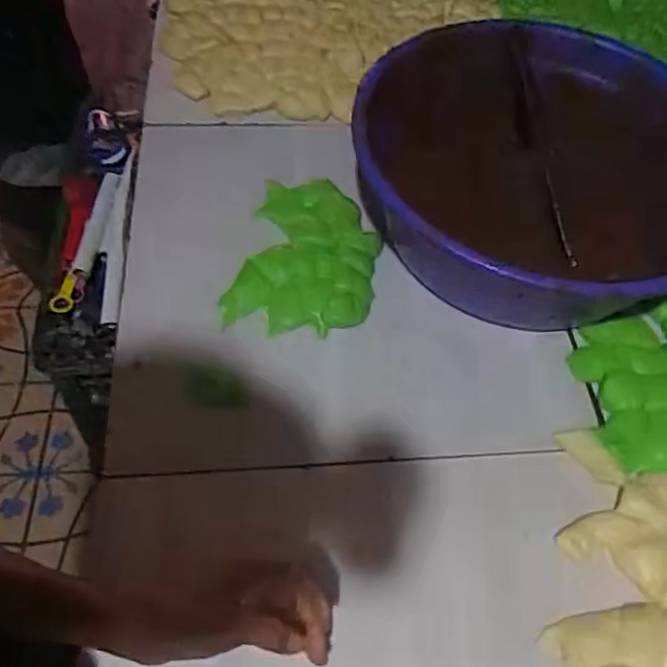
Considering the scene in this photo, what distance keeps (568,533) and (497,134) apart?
481 millimetres

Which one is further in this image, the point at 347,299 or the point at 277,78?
the point at 277,78

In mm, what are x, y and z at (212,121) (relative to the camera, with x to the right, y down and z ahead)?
(-170, -298, 885)

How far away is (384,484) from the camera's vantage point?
0.602m

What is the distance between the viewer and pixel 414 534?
1.883 ft

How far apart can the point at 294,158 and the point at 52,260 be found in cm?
73.1

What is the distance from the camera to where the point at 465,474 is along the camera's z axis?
23.89 inches

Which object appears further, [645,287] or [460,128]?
[460,128]

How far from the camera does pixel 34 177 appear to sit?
1.160 meters

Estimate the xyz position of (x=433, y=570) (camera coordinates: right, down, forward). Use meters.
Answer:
(0.088, 0.208, 0.558)

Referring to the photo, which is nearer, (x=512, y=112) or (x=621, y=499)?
(x=621, y=499)

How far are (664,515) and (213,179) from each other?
688 mm

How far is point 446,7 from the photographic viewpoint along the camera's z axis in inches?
41.64

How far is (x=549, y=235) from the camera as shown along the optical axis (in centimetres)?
82.5

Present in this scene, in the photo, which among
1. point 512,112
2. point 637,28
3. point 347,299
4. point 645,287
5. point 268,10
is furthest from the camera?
point 637,28

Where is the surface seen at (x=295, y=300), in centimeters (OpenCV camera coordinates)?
(-4.2, -3.7, 70.0)

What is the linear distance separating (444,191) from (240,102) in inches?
12.38

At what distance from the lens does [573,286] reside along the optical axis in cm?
58.0

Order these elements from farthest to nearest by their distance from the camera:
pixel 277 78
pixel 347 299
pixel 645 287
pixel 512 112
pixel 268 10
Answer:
pixel 268 10 → pixel 277 78 → pixel 512 112 → pixel 347 299 → pixel 645 287

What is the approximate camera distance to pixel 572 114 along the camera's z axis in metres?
0.766

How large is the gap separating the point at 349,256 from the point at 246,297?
126 millimetres

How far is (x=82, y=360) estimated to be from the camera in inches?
33.51

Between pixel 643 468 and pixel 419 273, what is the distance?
0.307 m
